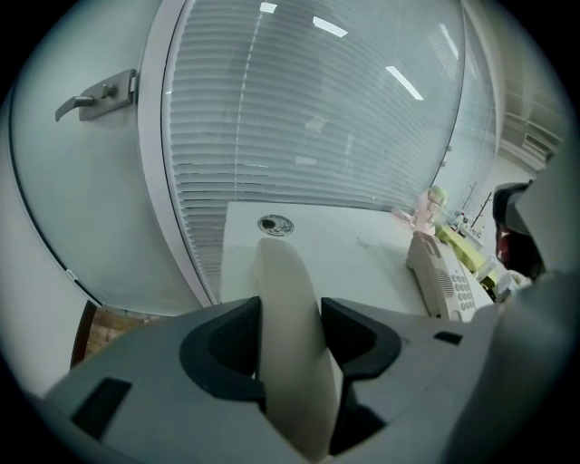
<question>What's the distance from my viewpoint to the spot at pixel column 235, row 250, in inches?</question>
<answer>7.5 inches</answer>
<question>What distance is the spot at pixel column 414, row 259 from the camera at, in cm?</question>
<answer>21.4 centimeters</answer>
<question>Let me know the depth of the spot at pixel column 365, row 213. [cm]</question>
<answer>42.9 centimeters</answer>
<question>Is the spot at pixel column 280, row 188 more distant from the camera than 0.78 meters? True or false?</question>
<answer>False</answer>
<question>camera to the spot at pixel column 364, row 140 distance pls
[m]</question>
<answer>0.331 meters</answer>
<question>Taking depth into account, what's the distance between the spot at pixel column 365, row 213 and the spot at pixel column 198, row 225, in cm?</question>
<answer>53.0 centimeters</answer>
